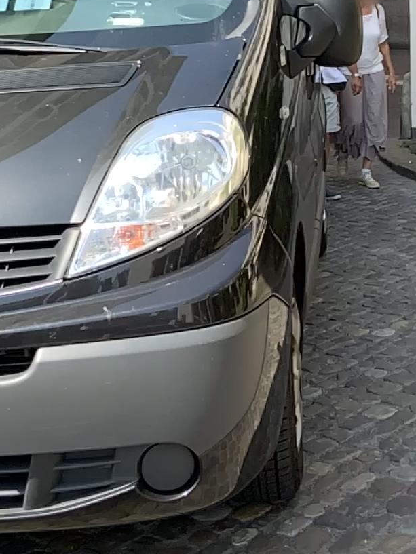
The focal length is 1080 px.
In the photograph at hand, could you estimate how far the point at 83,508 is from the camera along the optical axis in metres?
2.52

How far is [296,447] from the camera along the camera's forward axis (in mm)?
3081

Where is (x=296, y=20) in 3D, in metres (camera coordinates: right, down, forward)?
(0.26, -0.76, 3.15)

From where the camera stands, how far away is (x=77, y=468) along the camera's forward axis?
2.44 meters

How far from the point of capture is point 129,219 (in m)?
2.53

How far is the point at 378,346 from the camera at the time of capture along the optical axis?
4.32 meters

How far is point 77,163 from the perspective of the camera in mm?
2715

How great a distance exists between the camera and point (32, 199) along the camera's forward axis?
2607mm

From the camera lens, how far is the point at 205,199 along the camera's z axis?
2.63 metres

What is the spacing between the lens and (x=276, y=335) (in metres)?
2.53
